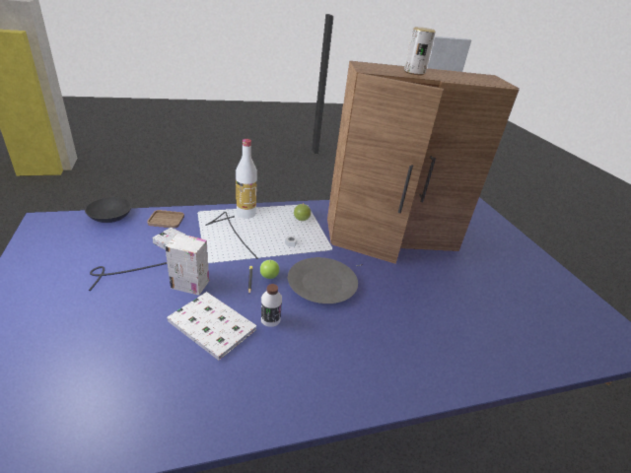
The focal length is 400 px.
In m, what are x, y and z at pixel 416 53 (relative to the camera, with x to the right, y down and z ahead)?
(0.294, -0.532, 1.170)

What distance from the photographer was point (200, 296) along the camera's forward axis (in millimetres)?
1158

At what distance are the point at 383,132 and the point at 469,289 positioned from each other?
1.948ft

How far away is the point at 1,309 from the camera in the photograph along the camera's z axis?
1062 mm

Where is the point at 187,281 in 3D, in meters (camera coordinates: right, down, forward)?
(-0.369, 0.129, 1.160)

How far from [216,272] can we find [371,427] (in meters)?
0.66

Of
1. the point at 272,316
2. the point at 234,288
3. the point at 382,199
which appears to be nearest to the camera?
the point at 272,316

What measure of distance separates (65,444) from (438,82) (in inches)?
50.09

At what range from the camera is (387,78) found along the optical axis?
1124 millimetres

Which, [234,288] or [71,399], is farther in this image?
[234,288]

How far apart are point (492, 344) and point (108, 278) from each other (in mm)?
1136

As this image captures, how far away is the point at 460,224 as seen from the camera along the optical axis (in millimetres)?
1444

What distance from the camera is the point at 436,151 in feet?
4.20

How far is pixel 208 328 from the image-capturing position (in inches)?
41.75

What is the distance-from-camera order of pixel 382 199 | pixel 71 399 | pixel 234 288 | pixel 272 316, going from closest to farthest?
pixel 71 399 → pixel 272 316 → pixel 234 288 → pixel 382 199

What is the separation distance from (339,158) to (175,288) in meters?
0.68

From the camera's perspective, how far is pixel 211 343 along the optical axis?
3.351ft

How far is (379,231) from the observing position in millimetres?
1364

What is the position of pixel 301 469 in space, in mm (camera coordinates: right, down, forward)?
(-57, 924, 1592)

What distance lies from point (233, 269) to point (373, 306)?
0.46 metres

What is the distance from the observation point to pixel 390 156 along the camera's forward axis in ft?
4.00

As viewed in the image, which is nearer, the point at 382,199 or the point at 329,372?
the point at 329,372
